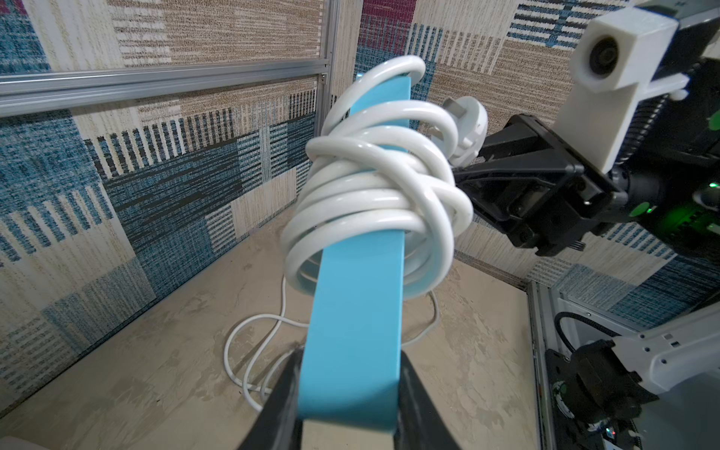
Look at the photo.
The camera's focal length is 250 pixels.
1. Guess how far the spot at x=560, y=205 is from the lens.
The range from the camera to the spot at x=560, y=205 is 0.190 m.
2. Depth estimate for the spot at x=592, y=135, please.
The picture puts the spot at x=592, y=135 at a depth of 0.178 m.
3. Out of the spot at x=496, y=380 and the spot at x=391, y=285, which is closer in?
Between the spot at x=496, y=380 and the spot at x=391, y=285, the one that comes first in depth is the spot at x=391, y=285.
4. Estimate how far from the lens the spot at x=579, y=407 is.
The distance between the lens and the spot at x=579, y=407 is 0.430 m.
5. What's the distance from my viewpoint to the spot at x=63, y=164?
From the viewpoint of this photo, the spot at x=63, y=164 is 0.317 m away.
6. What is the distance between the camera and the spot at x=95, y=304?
The depth of the spot at x=95, y=304 is 0.403 m.
